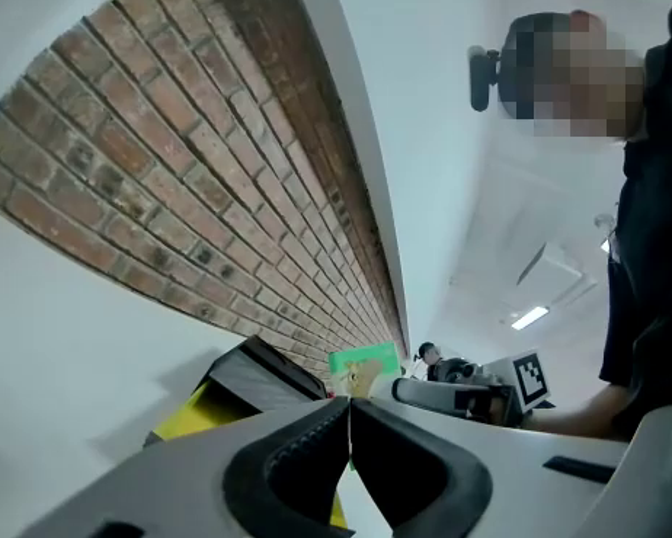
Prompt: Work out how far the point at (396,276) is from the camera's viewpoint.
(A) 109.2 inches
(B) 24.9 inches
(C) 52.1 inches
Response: (C)

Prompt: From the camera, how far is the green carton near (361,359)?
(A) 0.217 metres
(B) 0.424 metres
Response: (A)

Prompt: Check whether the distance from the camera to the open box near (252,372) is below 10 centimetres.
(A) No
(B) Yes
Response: (A)

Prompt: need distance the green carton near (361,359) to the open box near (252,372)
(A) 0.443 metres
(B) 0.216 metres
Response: (B)

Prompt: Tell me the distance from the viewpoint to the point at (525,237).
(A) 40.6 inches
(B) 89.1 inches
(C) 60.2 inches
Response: (B)

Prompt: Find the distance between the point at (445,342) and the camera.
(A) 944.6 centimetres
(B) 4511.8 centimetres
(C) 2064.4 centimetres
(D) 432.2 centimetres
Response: (D)

